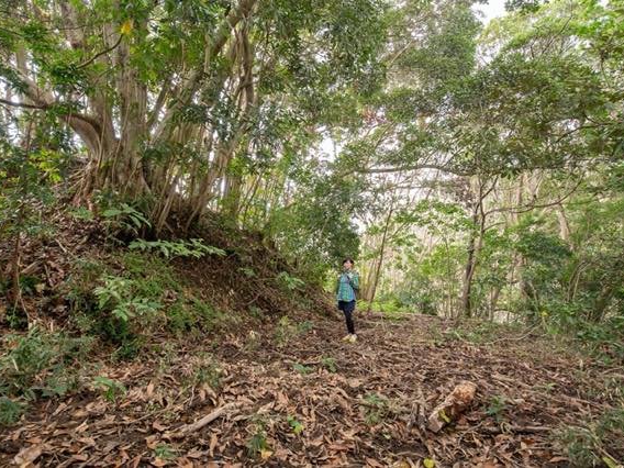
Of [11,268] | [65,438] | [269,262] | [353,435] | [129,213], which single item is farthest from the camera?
[269,262]

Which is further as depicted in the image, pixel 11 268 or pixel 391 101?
pixel 391 101

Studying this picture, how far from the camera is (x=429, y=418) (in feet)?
9.62

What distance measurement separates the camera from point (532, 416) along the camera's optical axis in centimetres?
307

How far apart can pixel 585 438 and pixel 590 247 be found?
6998 mm

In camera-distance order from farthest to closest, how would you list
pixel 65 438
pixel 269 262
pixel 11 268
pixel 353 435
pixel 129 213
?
pixel 269 262, pixel 129 213, pixel 11 268, pixel 353 435, pixel 65 438

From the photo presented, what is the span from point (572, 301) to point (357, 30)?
21.6ft

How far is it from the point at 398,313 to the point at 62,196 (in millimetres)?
8411

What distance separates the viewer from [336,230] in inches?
305

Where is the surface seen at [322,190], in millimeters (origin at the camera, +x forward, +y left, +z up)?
(7780, -234, 1002)

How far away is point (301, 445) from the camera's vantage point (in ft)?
8.35

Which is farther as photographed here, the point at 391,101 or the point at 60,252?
the point at 391,101

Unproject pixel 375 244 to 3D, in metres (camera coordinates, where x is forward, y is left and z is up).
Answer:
(14.98, -2.79, -0.46)

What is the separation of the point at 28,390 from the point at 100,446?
0.88 metres

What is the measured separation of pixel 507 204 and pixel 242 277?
13417mm

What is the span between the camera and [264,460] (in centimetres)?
232

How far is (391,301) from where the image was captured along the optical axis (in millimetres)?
13246

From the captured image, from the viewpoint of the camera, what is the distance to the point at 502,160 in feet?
22.8

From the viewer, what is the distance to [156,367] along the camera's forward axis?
346 centimetres

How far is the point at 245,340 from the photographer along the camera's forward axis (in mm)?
4829

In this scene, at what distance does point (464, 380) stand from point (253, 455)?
8.18ft

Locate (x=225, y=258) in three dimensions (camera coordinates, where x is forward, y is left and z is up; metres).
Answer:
(6.52, 1.68, -0.48)
